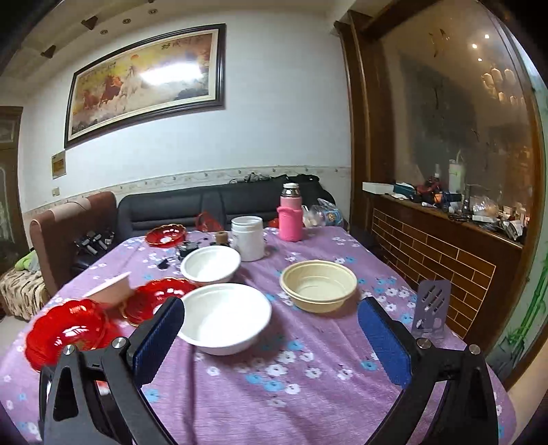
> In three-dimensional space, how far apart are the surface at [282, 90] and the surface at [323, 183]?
3.1 feet.
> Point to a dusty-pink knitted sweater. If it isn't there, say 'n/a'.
n/a
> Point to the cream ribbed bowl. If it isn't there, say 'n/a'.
[318, 284]
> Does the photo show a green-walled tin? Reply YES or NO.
NO.
